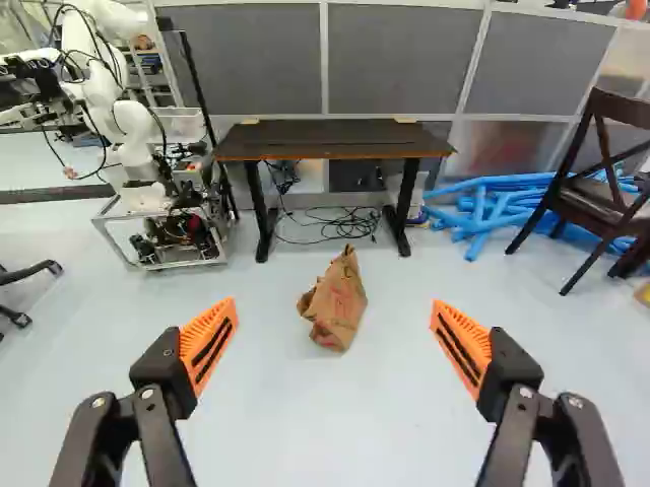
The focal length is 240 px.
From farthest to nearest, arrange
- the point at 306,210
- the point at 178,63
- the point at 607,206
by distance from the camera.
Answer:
the point at 306,210
the point at 178,63
the point at 607,206

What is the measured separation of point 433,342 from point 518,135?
63.54 inches

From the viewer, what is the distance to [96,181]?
7.612ft

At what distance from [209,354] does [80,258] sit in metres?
2.061

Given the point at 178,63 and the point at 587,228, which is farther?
the point at 178,63

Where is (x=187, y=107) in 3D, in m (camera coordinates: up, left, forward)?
(0.886, 0.894, 1.456)

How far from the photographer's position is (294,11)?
1221 millimetres

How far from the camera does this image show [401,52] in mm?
1361

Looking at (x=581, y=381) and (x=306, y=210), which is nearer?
(x=581, y=381)

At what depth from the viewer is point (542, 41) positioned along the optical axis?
1.331m

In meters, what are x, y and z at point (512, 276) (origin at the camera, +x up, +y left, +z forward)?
(-0.139, -1.033, 1.396)

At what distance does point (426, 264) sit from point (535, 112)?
129.3cm

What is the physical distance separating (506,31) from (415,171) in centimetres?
92.6

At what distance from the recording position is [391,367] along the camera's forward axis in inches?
39.33

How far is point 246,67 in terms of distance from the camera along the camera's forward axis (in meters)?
1.364

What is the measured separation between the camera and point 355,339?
1095mm

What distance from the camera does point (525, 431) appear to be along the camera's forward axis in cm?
8.9

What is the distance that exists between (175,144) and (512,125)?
2144 millimetres

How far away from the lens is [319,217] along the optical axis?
6.087ft

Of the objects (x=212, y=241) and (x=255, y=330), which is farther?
(x=212, y=241)

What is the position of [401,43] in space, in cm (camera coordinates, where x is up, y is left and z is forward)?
(116.9, -37.5, 133.2)

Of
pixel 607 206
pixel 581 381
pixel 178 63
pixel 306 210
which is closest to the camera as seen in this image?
pixel 581 381

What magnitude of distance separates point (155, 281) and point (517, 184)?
2524 mm
